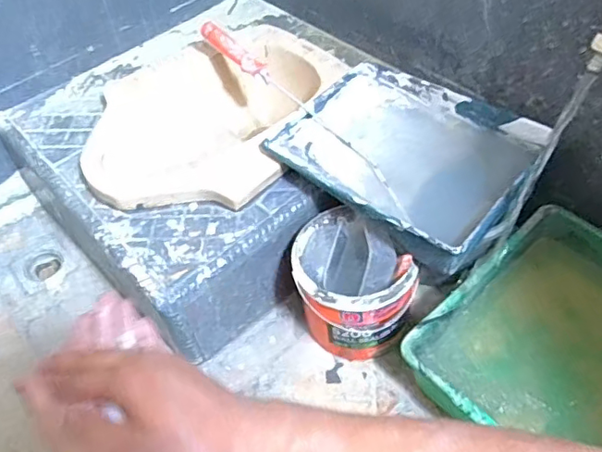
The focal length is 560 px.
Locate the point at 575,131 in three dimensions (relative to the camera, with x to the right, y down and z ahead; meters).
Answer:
(0.419, -0.143, 0.854)

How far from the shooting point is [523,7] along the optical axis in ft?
2.648

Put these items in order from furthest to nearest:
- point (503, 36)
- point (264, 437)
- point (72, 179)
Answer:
point (72, 179) > point (503, 36) > point (264, 437)

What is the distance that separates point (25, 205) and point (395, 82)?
806mm

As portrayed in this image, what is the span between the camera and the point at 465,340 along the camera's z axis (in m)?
0.859

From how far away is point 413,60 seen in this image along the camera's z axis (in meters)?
1.037

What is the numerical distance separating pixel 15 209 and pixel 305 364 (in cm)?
71.2

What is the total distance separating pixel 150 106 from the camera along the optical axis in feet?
3.424

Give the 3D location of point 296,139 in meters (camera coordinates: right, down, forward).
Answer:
(-0.008, -0.140, 0.907)

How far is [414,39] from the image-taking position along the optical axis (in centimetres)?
100.7

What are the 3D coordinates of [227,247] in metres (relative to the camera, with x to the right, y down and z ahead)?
(-0.110, 0.033, 0.842)

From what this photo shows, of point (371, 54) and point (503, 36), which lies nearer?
point (503, 36)

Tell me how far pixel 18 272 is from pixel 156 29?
581 mm

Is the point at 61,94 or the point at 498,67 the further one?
the point at 61,94

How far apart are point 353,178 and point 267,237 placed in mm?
162

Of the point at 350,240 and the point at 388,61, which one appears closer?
the point at 350,240

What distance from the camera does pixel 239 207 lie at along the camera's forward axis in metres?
0.884

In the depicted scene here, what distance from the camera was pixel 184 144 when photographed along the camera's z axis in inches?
40.85

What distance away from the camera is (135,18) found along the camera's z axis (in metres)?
1.166

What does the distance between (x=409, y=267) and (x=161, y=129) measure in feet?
1.738

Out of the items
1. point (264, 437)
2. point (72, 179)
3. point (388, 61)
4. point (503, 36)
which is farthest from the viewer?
point (388, 61)

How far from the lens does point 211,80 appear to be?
3.662 feet

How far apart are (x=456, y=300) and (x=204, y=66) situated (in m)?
0.657
